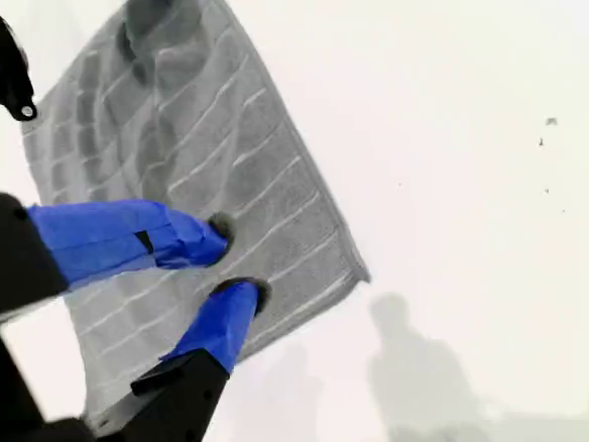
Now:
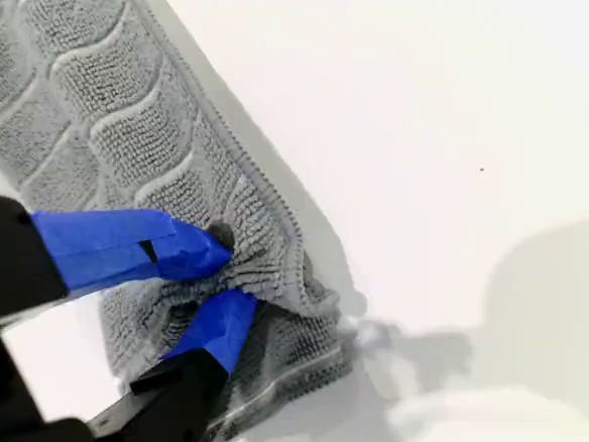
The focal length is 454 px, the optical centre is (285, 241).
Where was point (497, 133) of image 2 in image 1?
[434, 182]
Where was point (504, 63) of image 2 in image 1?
[438, 142]
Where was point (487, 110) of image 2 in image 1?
[429, 169]
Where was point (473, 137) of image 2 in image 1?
[421, 184]
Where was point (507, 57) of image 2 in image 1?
[440, 139]
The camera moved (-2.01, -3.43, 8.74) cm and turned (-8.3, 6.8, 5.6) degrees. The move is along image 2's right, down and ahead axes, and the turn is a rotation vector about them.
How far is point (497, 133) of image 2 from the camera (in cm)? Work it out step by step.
Same point in image 1: (434, 182)
Lens distortion: small
Corrected for the turn = (434, 182) rotated by (8.3, -6.8, -5.6) degrees = (370, 104)
Shift in x = 370 - 497 = -127 px
Pixels from centre = 370 - 285 = 85 px
Depth = (focal length × move right - pixels from centre × move ahead) / shift = (454 × (-2.01) - 85 × 8.74) / (-127) = (-912.54 - 742.9) / (-127) = -1655.44 / (-127) = 13.0 cm
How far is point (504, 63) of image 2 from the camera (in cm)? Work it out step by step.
Same point in image 1: (438, 142)
Lens distortion: small
Corrected for the turn = (438, 142) rotated by (8.3, -6.8, -5.6) degrees = (372, 62)
Shift in x = 372 - 504 = -132 px
Pixels from centre = 372 - 285 = 87 px
Depth = (focal length × move right - pixels from centre × move ahead) / shift = (454 × (-2.01) - 87 × 8.74) / (-132) = (-912.54 - 760.38) / (-132) = -1672.92 / (-132) = 12.7 cm
